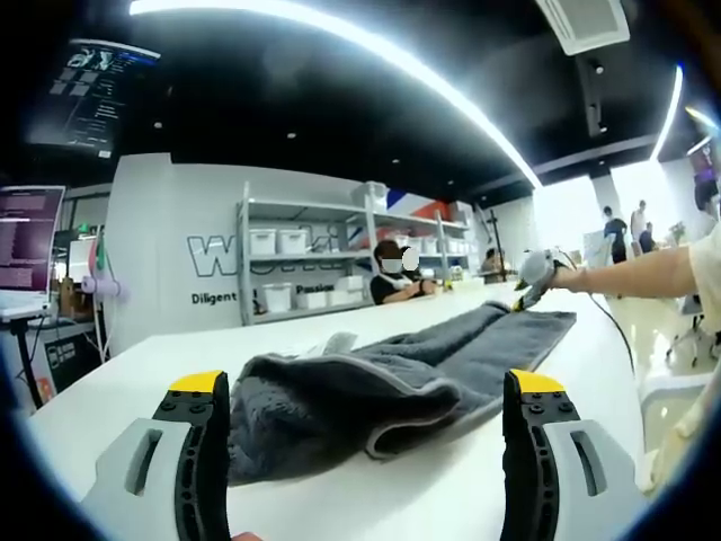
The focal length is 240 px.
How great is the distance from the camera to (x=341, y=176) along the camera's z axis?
3.54 metres

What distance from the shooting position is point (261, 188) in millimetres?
2758

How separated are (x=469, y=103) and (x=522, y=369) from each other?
2.63 meters

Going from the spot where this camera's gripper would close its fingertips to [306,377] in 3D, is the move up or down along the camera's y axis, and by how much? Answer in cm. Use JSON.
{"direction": "down", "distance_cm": 2.8}

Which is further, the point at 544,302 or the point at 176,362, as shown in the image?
the point at 544,302

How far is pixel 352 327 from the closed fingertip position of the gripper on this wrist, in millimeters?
614

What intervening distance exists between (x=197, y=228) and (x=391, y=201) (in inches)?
126.56

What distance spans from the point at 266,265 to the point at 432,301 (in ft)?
6.97

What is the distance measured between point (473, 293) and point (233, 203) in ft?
8.89

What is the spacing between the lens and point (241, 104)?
1.77 metres

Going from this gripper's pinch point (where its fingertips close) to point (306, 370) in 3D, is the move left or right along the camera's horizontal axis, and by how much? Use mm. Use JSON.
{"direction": "left", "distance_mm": 39}

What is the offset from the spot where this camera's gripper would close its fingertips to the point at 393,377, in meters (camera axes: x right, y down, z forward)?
(0.019, 0.012, 0.004)

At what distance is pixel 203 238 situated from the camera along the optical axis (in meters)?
2.24

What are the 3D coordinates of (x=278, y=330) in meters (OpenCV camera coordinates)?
(-0.305, 0.215, 0.792)

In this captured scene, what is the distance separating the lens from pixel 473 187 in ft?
15.12

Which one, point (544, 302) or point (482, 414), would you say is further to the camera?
point (544, 302)

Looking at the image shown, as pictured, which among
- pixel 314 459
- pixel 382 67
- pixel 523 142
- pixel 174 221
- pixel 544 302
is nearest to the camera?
pixel 314 459

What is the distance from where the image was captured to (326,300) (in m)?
2.55

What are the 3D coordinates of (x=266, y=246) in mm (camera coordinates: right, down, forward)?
(-933, -226, 2127)

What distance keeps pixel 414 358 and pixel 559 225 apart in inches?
245.92

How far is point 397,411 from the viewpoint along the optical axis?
154mm

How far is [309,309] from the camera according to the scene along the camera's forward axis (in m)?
2.37

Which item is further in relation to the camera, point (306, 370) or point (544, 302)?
point (544, 302)

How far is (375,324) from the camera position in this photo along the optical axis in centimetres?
74.9

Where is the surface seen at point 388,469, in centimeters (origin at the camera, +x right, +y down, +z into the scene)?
(1.5, 13.0, 11.5)

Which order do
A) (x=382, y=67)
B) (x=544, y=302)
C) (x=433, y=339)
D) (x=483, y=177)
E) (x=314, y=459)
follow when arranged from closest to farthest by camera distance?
(x=314, y=459)
(x=433, y=339)
(x=544, y=302)
(x=382, y=67)
(x=483, y=177)

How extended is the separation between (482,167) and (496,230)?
8.062 ft
